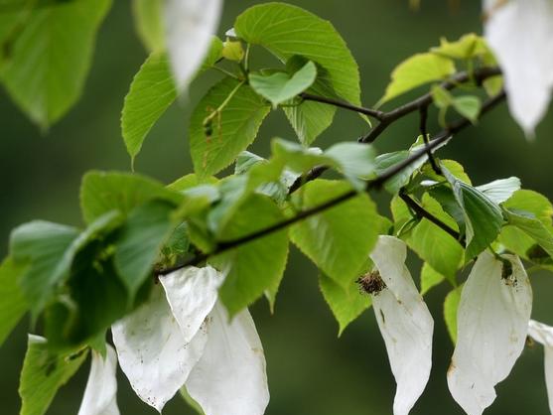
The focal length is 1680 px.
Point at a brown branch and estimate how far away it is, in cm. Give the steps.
Position in the image: (346, 194)
Endpoints: (159, 274), (504, 95)
Size in the image = sqrt((504 - 159)^2 + (274 - 95)^2) = 389 px
True size ≈ 22.6 cm
Depth = focal length * true size / size in the image = 1680 * 22.6 / 389 = 97.6 cm
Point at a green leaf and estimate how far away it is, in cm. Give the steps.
Position in the image: (253, 254)
Endpoints: (239, 311), (266, 197)
Size in the image = sqrt((266 - 239)^2 + (311 - 197)^2) = 117 px
True size ≈ 7.0 cm
Depth = focal length * true size / size in the image = 1680 * 7.0 / 117 = 100.5 cm
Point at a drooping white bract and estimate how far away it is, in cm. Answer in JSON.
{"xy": [402, 325], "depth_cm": 117.7}
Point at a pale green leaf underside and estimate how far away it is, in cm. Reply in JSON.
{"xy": [43, 381], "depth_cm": 119.3}
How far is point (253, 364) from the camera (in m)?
1.162
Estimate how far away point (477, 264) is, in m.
1.212
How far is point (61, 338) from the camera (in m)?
0.965
